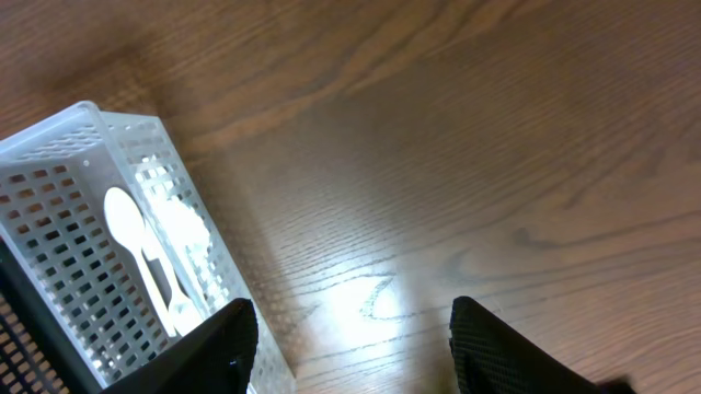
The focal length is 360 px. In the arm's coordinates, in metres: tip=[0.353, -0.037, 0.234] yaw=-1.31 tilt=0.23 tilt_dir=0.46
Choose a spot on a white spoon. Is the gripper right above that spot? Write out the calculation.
White spoon: at (123, 213)
Going straight down, the gripper lands at: (360, 178)
Gap right in the picture: about -0.238 m
Gap up in the picture: about -0.037 m
Picture right, in the arm's axes = (cos(yaw), sin(yaw)) = (cos(-1.31), sin(-1.31)) = (0.258, -0.966)
Picture up, in the arm's axes = (-sin(yaw), cos(yaw)) = (0.966, 0.258)
Move = gap right * picture right + gap up * picture up = -0.238 * (0.258, -0.966) + (-0.037) * (0.966, 0.258) = (-0.097, 0.220) m
New position = tip + move = (0.353, -0.037) + (-0.097, 0.220) = (0.256, 0.183) m
Length of the move = sqrt((-0.097)^2 + 0.220^2) = 0.240 m
Lined up (within 0.02 m)? 0.240 >= 0.02, so no
